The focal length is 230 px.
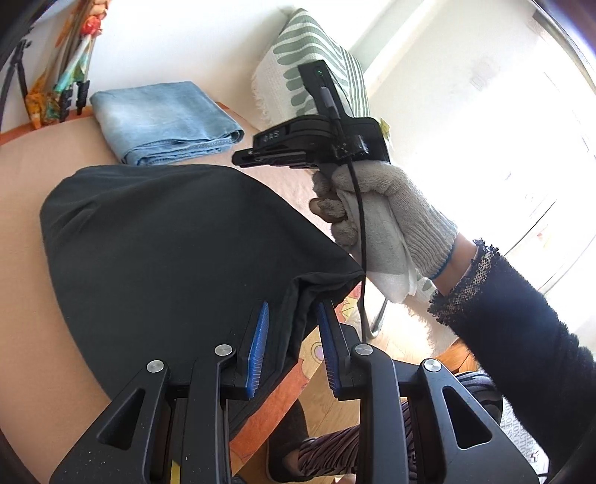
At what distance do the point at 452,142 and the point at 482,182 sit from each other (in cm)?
31.1

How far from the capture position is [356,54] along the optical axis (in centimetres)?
77.1

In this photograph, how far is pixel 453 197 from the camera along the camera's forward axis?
1137mm

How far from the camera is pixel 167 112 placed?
12.48 inches

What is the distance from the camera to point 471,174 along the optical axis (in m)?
1.018

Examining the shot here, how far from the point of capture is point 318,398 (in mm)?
516

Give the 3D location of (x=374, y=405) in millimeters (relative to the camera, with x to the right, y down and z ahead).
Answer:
(21, 42, 48)

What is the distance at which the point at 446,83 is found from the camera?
0.837m

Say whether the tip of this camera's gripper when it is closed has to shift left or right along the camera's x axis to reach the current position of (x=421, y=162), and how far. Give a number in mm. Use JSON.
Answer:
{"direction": "right", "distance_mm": 738}

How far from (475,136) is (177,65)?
1.446m

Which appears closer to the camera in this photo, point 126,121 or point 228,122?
point 126,121

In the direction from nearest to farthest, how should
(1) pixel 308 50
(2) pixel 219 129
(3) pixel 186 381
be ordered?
(3) pixel 186 381
(2) pixel 219 129
(1) pixel 308 50

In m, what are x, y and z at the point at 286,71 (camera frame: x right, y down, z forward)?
(-0.022, -0.484, 0.499)

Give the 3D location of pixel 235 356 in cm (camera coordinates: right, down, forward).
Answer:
(-2.0, 3.8, 7.2)

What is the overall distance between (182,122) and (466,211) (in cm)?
150.6

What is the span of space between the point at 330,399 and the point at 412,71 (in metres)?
1.568

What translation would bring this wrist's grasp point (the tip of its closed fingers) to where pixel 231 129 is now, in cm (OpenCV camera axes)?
(-11.4, -24.8, 23.6)

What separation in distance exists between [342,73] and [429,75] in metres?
0.691

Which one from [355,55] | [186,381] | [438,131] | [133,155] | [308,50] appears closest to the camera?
[186,381]

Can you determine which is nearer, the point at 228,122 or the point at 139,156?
the point at 139,156

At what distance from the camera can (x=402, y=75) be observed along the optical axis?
0.933 m

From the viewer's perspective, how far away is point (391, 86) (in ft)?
3.300

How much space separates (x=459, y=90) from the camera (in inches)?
32.37

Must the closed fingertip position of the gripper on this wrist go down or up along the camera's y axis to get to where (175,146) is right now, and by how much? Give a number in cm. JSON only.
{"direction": "up", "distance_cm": 18.4}

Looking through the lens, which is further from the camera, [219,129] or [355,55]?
[355,55]

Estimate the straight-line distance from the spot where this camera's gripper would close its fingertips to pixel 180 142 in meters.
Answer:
0.308

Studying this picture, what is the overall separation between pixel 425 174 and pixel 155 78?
135.8 cm
